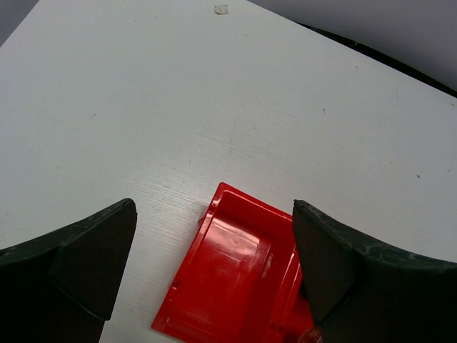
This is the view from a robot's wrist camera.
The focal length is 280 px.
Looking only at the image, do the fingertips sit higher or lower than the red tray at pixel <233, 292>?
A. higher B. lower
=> A.
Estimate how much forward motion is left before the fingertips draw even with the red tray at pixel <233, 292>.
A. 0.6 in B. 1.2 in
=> B.
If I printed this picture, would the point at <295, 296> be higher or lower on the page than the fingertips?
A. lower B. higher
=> A.
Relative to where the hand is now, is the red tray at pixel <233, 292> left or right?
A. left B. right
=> B.
